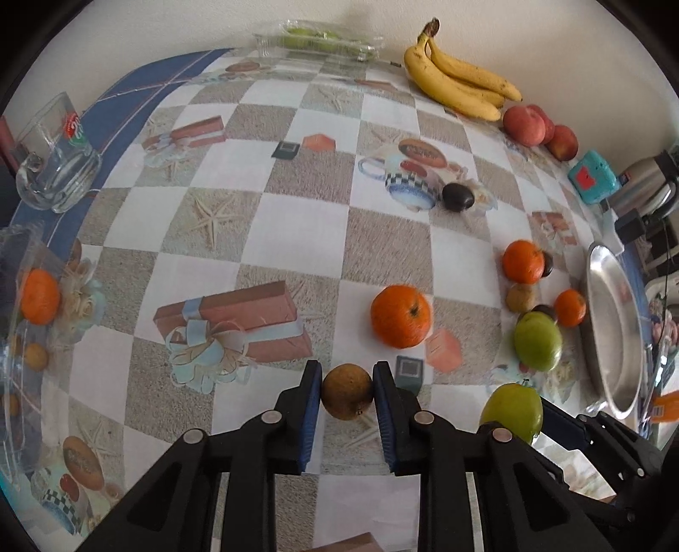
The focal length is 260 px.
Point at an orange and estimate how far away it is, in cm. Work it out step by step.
Location: (399, 311)
Edges: (401, 285), (401, 348)
Size in pixels = 348 - 285 = 63 px
Actual size ~ 3.5 cm
Depth = focal length * actual size / size in pixels = 260 * 3.5 / 63 = 14.4 cm
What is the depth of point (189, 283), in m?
0.147
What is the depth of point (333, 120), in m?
0.215
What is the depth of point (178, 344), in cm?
13.4
